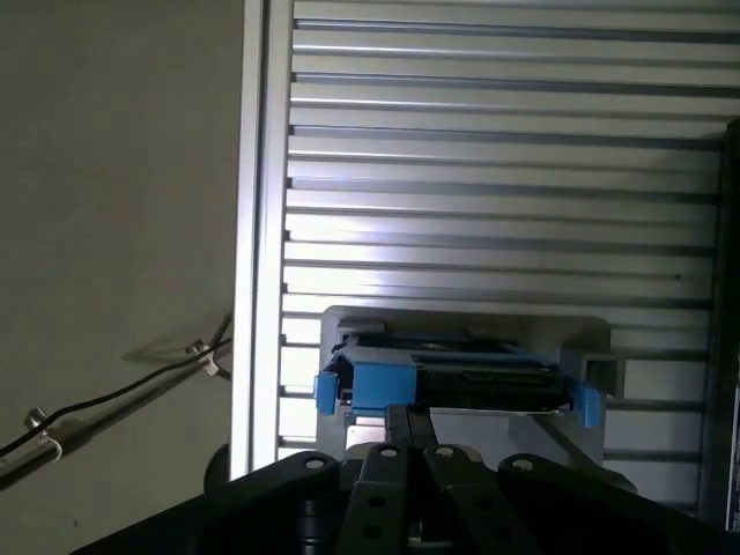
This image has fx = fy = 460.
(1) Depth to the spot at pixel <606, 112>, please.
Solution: Approximately 0.349 m.
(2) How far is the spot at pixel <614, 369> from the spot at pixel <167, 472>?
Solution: Somewhere around 1.185 m.
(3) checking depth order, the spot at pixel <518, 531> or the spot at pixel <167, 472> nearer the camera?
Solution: The spot at pixel <518, 531> is in front.
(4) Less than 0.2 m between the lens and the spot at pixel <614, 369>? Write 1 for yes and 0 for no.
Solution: 0
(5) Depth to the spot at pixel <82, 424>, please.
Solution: About 1.183 m from the camera.
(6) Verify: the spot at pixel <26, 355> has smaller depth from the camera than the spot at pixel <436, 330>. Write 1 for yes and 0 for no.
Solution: 0
